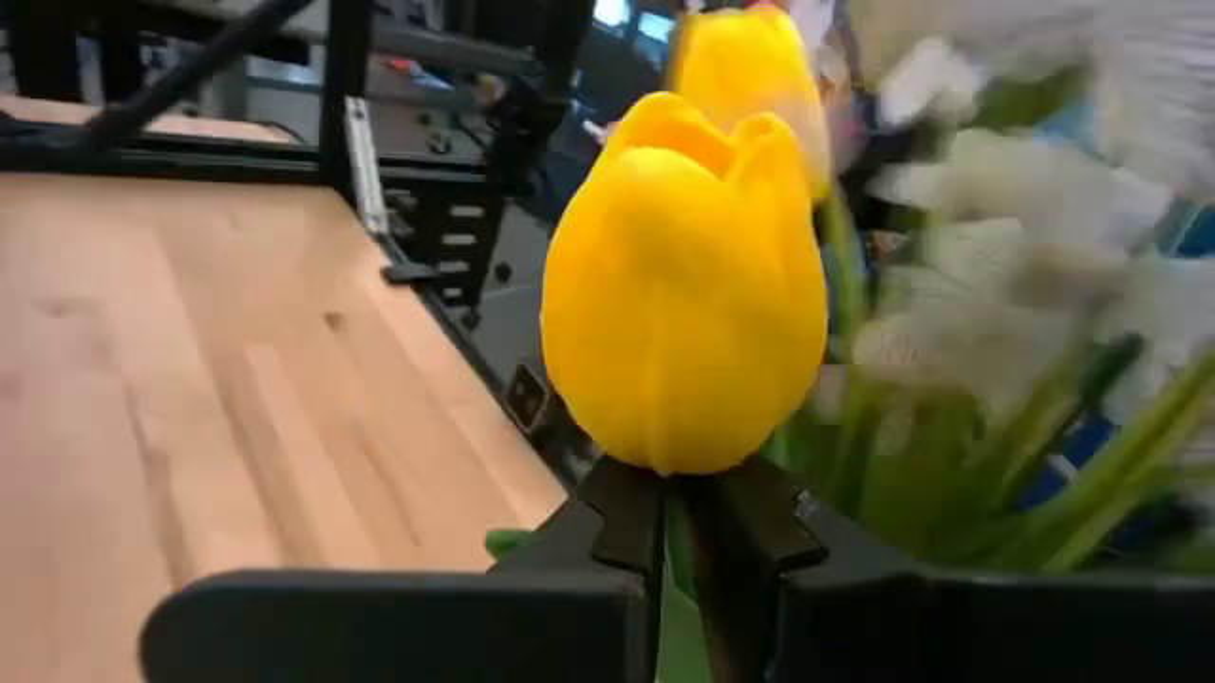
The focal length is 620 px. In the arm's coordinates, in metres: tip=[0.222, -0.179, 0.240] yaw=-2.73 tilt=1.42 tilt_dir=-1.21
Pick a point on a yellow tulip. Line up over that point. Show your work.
Yellow tulip: at (686, 312)
Spot straight below the gripper: below the picture
Error right in the picture ≈ -0.012 m
Error up in the picture ≈ -0.014 m, after correcting for the viewing angle (in raw pixels, the point is above the landing spot)
Picture right, in the arm's axes = (cos(yaw), sin(yaw)) = (cos(-2.73), sin(-2.73)) = (-0.916, -0.400)
Picture up, in the arm's axes = (-sin(yaw), cos(yaw)) = (0.400, -0.916)
Move = error right × picture right + error up × picture up = -0.012 × (-0.916, -0.400) + (-0.014) × (0.400, -0.916) = (0.005, 0.018) m
New position = tip + move = (0.222, -0.179) + (0.005, 0.018) = (0.227, -0.161) m
Length of the move = √(0.005² + 0.018²) = 0.019 m
Lined up already (within 0.02 m)? 0.019 < 0.02, so yes
